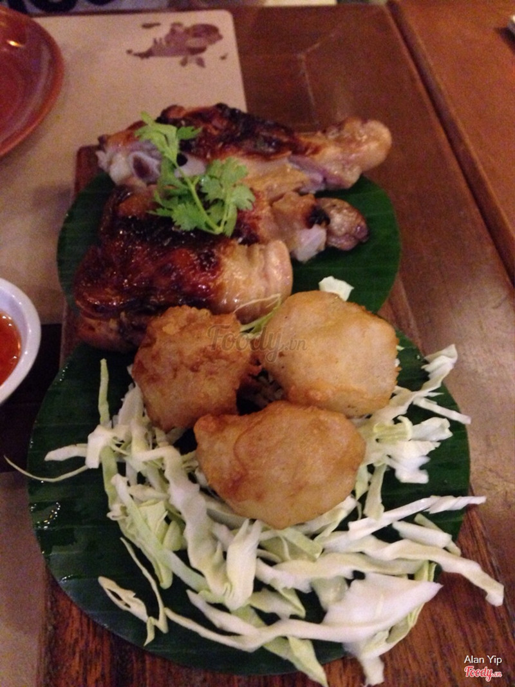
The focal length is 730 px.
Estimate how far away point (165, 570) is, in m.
0.226
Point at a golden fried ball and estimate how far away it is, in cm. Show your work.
Position in the image: (280, 461)
Edge pixels: (197, 458), (358, 464)
Apparent size = √((358 - 197)² + (464 - 458)²) = 161 px
Actual size ≈ 4.8 cm
Distance from the camera = focal length · actual size / apparent size = 730 · 4.8 / 161 = 21.8 cm
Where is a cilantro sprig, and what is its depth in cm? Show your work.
Position in the image: (196, 189)
Edge pixels: (141, 115), (234, 229)
Apparent size = √((234 - 141)² + (229 - 115)²) = 147 px
Actual size ≈ 5.9 cm
Distance from the camera = focal length · actual size / apparent size = 730 · 5.9 / 147 = 29.3 cm
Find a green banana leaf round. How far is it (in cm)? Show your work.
Position in the image: (100, 541)
Edge pixels: (31, 517), (461, 513)
Apparent size = √((461 - 31)² + (517 - 513)²) = 430 px
Actual size ≈ 14.0 cm
Distance from the camera = focal length · actual size / apparent size = 730 · 14.0 / 430 = 23.8 cm
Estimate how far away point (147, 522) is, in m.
0.231
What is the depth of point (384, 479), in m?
0.249
